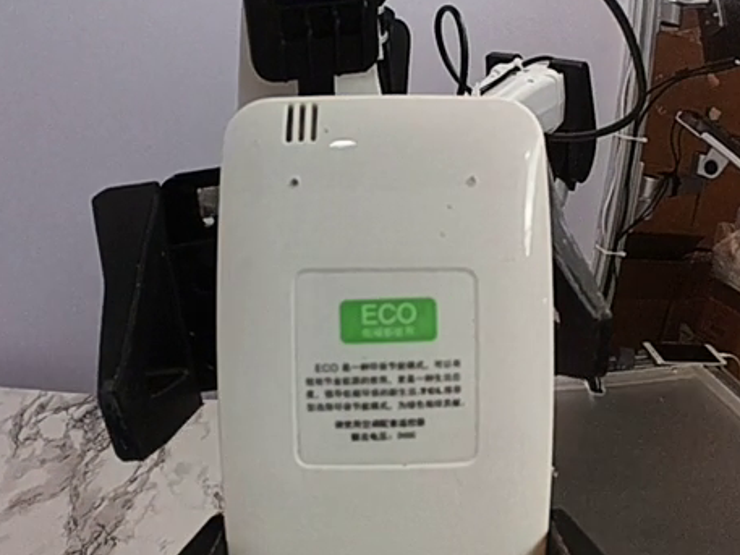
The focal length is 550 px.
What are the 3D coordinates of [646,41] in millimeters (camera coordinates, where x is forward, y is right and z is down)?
(602, 360, -305)

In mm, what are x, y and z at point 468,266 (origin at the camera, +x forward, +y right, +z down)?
(86, 16, -2)

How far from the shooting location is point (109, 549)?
0.432 meters

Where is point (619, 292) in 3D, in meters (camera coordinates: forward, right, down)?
(2.075, 1.016, 0.065)

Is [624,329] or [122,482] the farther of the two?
[624,329]

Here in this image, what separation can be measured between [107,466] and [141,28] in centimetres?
50.1

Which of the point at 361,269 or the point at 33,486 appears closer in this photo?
the point at 361,269

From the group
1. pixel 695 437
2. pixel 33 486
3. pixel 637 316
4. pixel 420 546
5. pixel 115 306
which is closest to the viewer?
pixel 420 546

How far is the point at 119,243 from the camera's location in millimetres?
122

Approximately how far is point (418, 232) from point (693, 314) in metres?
2.292

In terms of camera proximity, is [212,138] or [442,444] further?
[212,138]

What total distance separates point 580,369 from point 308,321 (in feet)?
0.200

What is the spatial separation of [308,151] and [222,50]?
56.8 cm

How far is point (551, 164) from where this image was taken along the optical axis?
46.4cm

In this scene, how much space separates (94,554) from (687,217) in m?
2.254

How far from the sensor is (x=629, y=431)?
0.647 m

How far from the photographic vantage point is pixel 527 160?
0.087 meters

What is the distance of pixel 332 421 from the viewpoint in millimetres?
84

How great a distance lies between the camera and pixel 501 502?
8.3 centimetres

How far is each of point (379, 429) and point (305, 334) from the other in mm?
19

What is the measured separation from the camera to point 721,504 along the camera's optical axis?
506 millimetres

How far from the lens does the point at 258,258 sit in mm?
86

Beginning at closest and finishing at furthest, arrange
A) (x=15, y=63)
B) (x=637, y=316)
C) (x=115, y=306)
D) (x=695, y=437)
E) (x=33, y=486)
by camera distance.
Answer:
(x=115, y=306), (x=33, y=486), (x=15, y=63), (x=695, y=437), (x=637, y=316)
